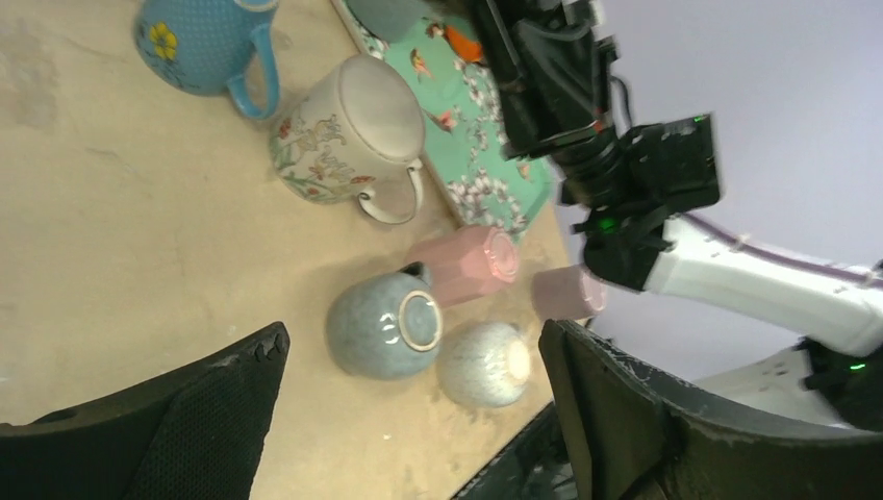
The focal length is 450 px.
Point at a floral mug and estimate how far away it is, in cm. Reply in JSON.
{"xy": [348, 140], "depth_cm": 36.1}
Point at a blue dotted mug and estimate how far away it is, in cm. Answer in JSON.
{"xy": [200, 36], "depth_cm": 32.5}
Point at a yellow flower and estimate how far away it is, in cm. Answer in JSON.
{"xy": [164, 39], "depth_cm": 33.0}
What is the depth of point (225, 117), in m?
0.391
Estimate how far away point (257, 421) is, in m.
0.124
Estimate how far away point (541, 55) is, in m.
0.262
